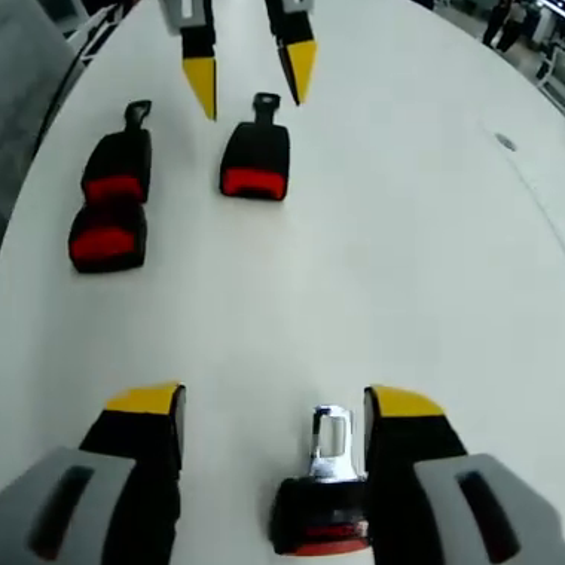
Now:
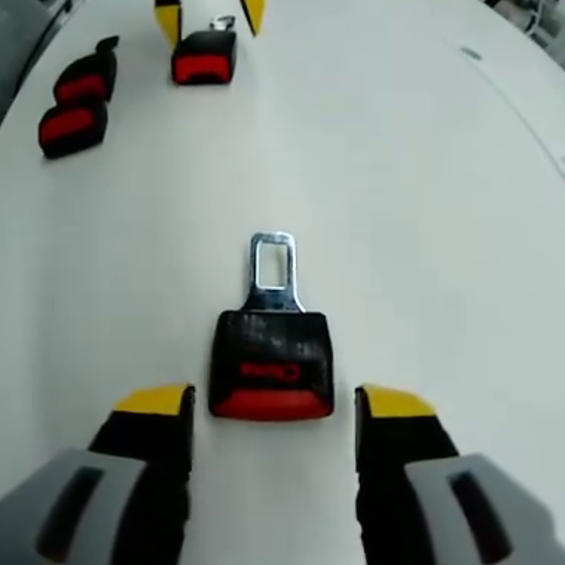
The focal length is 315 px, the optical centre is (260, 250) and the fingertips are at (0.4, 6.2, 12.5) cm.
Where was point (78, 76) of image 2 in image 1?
[109, 170]
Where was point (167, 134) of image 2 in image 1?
[213, 259]
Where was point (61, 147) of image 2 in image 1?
[96, 267]
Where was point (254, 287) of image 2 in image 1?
[315, 458]
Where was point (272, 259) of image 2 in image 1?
[329, 429]
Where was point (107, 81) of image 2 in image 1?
[143, 177]
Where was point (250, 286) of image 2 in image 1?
[310, 453]
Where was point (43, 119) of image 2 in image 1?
[74, 229]
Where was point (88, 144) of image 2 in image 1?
[126, 267]
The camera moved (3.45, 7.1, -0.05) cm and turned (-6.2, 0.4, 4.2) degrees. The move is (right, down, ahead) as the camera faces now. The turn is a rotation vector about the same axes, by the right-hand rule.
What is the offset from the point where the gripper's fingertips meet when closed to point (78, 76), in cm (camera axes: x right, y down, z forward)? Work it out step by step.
Match in image 1: (109, 170)
Lens distortion: too large to triangulate
Estimated depth ≈ 19.2 cm
Right of the camera ≈ -14.6 cm
Down from the camera ≈ -13.9 cm
Offset = (right, down, depth) - fingertips = (-14.6, -13.9, 19.2) - (0.4, 6.2, 12.5) = (-15.0, -20.1, 6.7) cm
Between the fingers? no
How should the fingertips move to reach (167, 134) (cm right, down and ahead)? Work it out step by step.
Match in image 1: (213, 259)
Lens distortion: too large to triangulate
Estimated depth ≈ 20.5 cm
Right of the camera ≈ -6.6 cm
Down from the camera ≈ -8.2 cm
Offset = (right, down, depth) - fingertips = (-6.6, -8.2, 20.5) - (0.4, 6.2, 12.5) = (-7.0, -14.4, 8.0) cm
Between the fingers? no
